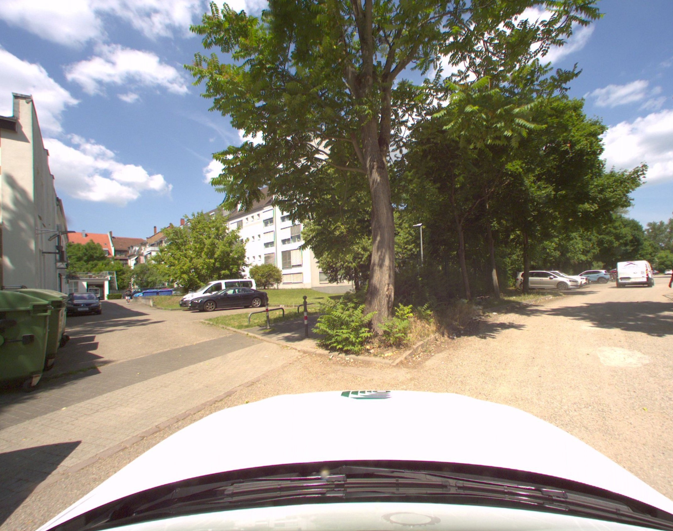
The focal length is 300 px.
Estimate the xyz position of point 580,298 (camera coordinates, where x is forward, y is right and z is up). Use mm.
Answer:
(14169, 12206, -1617)

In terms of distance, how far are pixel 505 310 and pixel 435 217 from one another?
14.3 ft

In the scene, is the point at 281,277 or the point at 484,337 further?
the point at 281,277

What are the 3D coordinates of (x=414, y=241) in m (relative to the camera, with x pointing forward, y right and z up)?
(20.89, 5.47, 1.66)

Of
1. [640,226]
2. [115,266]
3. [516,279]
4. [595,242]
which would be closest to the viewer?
[516,279]

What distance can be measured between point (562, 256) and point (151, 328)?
36390mm

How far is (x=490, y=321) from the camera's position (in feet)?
28.2

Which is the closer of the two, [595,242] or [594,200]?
[594,200]

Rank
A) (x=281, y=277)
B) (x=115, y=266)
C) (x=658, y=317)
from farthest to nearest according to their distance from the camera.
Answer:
(x=115, y=266) → (x=281, y=277) → (x=658, y=317)

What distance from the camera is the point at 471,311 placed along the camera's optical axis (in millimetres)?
9593

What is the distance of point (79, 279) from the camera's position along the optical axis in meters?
66.7

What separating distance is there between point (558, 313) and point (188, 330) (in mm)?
12189

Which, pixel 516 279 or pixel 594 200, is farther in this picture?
pixel 516 279

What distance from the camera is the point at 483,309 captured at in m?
10.6

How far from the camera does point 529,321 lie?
27.0ft

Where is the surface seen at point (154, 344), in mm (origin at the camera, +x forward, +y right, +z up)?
(8026, -4551, -1972)

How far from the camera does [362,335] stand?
594 cm

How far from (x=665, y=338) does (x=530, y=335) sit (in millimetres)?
2426

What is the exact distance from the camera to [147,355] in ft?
22.2

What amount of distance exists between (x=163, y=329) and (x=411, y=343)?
28.4 ft

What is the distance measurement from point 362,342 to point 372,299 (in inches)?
51.2

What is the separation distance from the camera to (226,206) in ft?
25.5

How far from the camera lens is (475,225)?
53.5ft
